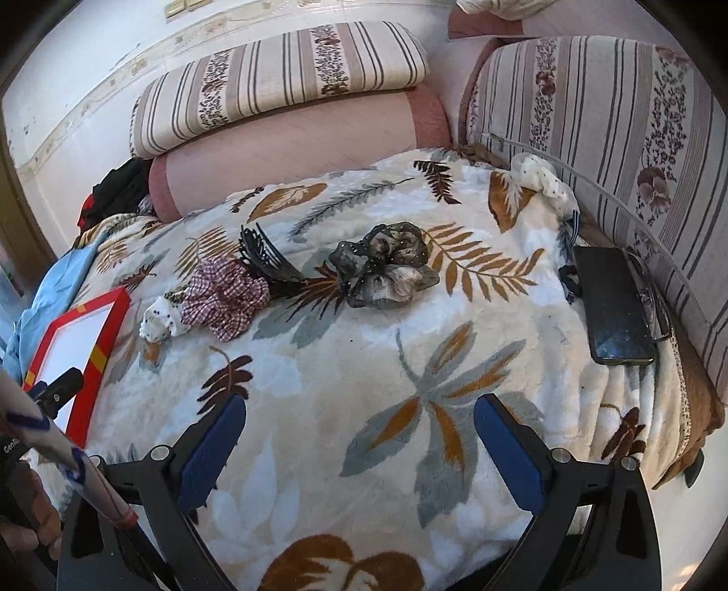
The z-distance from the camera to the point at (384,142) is 0.563 meters.
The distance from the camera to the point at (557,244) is 0.289 meters.
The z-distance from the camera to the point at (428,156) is 0.531 meters.
